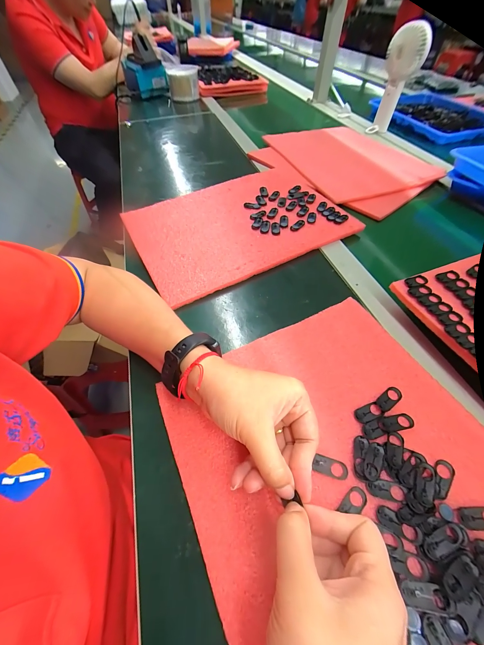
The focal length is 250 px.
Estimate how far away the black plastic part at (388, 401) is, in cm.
24.9
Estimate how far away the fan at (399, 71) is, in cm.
62.8
